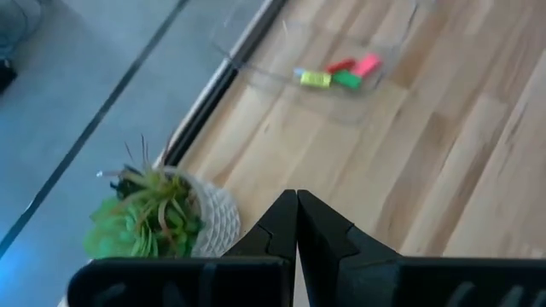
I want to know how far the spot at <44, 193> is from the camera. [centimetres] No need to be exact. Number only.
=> 187
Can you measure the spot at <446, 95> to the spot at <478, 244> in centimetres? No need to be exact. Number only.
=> 21
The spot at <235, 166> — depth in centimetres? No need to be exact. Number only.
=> 46
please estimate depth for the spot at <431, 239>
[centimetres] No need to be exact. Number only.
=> 35
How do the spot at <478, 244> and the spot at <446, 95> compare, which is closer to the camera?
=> spot at <478, 244>
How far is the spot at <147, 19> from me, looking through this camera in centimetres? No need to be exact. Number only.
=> 214
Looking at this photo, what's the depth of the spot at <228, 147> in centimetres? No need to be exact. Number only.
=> 47
